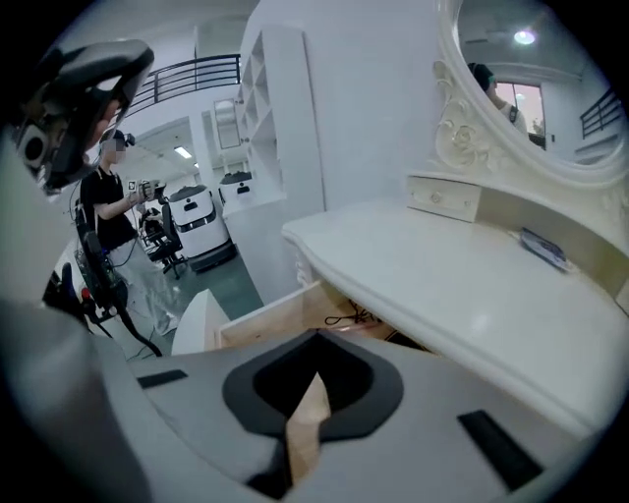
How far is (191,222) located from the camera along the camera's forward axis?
1389mm

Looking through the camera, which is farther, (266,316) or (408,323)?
(266,316)

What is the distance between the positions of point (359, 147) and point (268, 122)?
2.111 ft

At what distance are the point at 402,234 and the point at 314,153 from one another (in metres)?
0.78

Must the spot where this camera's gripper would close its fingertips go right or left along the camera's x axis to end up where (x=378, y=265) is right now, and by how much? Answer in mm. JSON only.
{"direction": "right", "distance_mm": 77}

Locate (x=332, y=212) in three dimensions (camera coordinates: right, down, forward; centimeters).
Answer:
(4.0, -10.9, 37.4)

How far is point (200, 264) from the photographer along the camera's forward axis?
1.61 m

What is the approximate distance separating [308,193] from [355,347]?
2.889ft

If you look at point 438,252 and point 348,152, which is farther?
point 348,152

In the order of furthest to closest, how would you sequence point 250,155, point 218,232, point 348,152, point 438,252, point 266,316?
point 218,232 > point 250,155 > point 348,152 > point 266,316 > point 438,252

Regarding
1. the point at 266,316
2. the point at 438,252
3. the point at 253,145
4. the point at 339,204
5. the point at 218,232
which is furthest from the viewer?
the point at 218,232

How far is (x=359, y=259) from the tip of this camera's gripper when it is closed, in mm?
102

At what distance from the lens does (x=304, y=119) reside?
25.22 inches

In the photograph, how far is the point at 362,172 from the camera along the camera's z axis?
0.59 meters

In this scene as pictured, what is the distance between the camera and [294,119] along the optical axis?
61.9 centimetres

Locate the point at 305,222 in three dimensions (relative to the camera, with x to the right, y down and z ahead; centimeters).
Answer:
(-2.7, -7.2, 32.6)

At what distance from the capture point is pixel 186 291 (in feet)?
4.71

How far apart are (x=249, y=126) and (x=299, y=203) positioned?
97.1 cm

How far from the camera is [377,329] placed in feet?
0.71

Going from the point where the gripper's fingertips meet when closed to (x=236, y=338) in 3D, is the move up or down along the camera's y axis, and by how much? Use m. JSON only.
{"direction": "down", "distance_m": 0.067}

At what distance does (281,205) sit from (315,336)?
31.58 inches

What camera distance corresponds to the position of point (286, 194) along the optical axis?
2.576 feet

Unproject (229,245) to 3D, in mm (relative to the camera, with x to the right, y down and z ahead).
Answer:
(-1154, -126, 1782)

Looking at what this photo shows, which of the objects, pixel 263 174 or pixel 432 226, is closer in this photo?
pixel 432 226

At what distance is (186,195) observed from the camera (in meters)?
1.25

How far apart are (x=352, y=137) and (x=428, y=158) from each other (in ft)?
1.19

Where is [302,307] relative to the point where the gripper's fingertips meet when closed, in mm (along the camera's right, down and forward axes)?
(-17, 31, 119)
